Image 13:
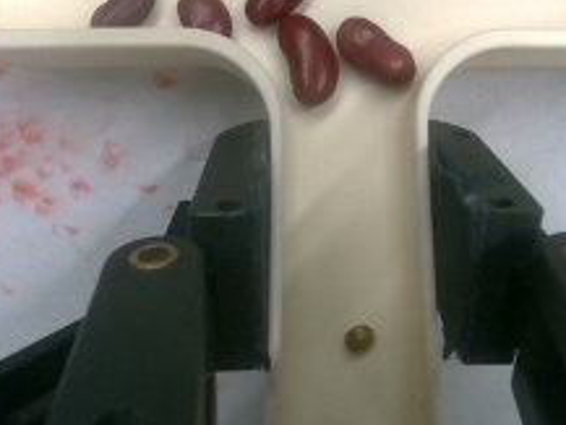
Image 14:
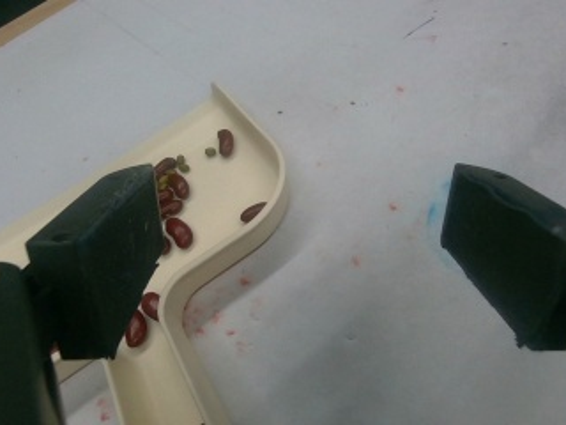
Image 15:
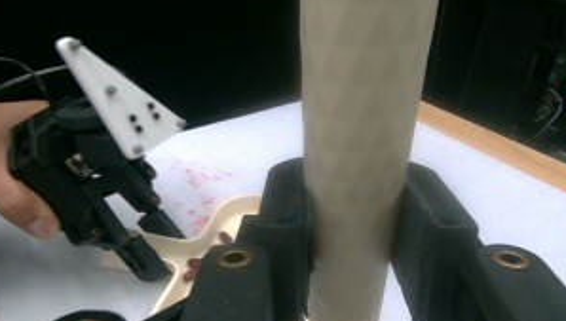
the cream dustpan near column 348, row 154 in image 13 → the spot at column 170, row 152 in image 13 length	1.4 inches
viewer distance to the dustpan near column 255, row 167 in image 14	7.4 inches
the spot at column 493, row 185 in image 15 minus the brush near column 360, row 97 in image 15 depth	13.6 inches
